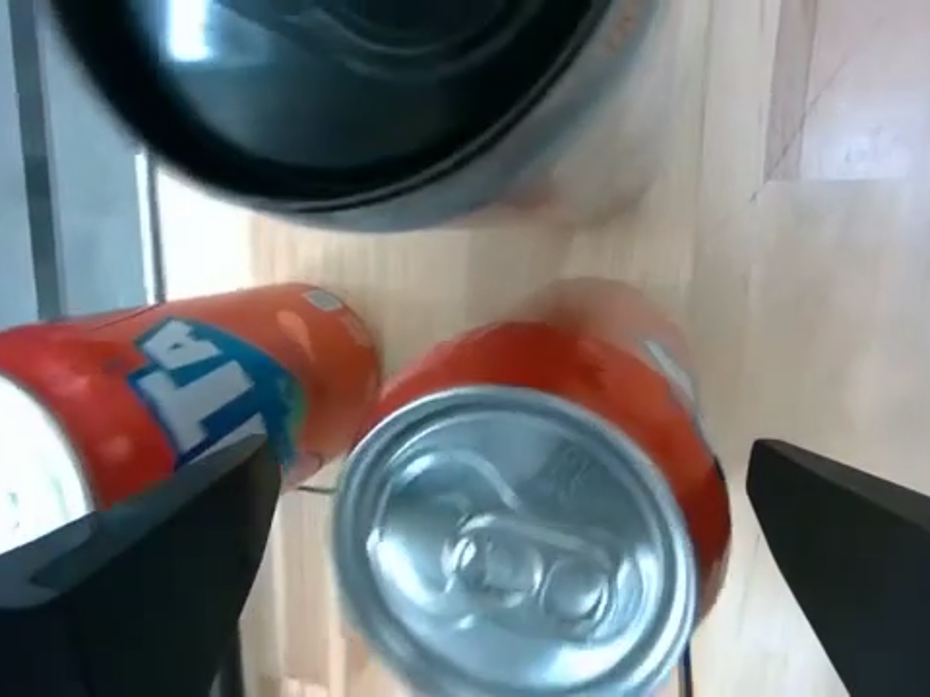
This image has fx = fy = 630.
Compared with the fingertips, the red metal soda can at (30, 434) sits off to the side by 9 cm to the left.
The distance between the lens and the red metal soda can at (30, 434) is 11 cm.
